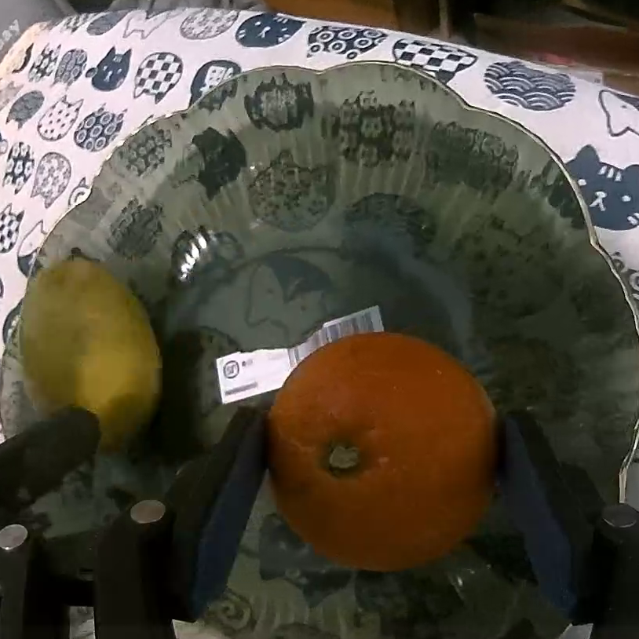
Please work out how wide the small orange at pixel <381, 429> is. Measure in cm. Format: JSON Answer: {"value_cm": 5.2}
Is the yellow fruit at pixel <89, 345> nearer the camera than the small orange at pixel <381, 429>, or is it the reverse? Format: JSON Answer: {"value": "small orange"}
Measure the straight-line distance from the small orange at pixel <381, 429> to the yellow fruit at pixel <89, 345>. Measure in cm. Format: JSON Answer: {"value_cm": 11.5}
